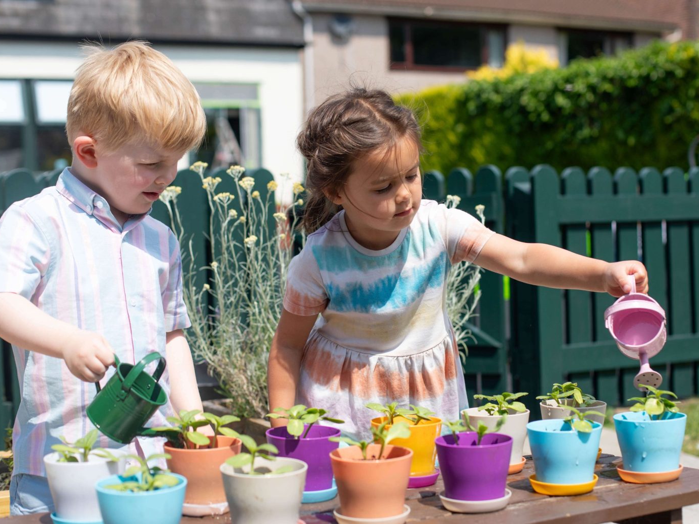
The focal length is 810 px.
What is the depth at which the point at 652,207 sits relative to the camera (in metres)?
4.98

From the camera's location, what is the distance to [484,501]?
1.33m

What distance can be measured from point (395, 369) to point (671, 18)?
70.9ft

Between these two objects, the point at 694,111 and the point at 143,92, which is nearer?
the point at 143,92

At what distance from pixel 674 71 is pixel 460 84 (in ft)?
16.6

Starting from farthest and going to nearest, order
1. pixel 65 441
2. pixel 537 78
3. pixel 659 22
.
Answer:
pixel 659 22
pixel 537 78
pixel 65 441

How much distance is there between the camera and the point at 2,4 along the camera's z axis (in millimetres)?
13256

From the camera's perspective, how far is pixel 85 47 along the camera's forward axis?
2.00 meters

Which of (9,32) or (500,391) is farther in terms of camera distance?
(9,32)

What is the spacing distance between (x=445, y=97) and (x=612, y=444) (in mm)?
11732

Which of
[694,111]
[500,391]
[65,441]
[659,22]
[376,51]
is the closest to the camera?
[65,441]

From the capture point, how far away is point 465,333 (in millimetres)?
4176

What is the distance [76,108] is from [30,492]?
81cm

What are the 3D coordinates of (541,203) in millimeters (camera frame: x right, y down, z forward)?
(1031, -314, 4389)

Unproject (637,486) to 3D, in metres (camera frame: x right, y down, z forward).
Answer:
(0.52, 0.41, 1.48)

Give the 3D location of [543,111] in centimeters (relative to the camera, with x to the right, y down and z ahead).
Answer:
(307, -238, 1292)

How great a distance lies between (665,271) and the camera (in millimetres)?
5210

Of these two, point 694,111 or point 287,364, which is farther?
point 694,111

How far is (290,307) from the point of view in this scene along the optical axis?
2.04 metres

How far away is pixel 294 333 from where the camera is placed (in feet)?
6.77

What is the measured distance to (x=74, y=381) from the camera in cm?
171

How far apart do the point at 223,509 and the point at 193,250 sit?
110 inches

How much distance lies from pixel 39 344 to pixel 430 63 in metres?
17.6
